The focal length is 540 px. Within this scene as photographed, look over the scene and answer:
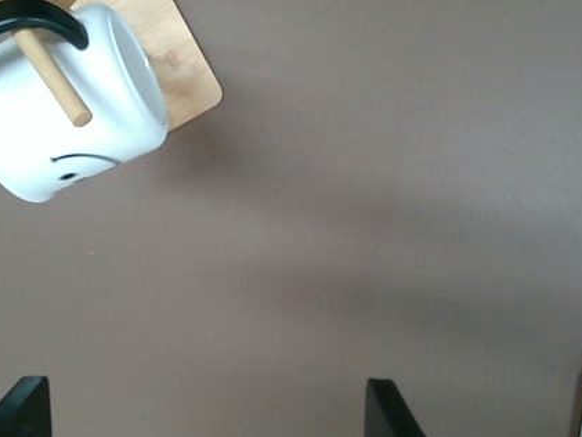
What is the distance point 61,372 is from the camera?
1.881ft

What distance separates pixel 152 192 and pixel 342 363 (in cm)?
27.8

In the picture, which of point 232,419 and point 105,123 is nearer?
point 105,123

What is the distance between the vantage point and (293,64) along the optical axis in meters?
0.554

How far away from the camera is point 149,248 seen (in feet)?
1.853

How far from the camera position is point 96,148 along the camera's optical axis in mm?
273

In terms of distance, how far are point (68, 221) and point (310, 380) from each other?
316mm

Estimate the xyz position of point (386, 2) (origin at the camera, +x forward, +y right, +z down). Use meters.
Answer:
(0.554, 0.097, -0.223)

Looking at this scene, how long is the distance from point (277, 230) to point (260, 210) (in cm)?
2.7

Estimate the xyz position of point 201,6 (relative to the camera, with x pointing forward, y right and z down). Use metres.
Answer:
(0.537, -0.092, -0.218)

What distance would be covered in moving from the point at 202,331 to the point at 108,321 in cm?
10.3

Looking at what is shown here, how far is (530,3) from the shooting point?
1.864 ft

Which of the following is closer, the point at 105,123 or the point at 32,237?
the point at 105,123

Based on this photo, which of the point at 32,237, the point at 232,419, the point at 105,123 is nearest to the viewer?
the point at 105,123

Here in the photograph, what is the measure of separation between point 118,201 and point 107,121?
30.4cm

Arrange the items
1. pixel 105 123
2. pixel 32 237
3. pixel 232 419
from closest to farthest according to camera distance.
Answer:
pixel 105 123 < pixel 32 237 < pixel 232 419

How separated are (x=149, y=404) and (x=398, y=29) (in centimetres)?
48.3

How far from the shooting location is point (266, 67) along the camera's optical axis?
21.70 inches

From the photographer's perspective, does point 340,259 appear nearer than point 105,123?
No

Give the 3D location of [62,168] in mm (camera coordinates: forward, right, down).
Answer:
(276, -122, -27)

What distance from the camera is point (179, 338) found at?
581 mm

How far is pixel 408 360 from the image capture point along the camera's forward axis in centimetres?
60.8

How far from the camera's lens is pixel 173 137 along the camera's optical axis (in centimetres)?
55.2
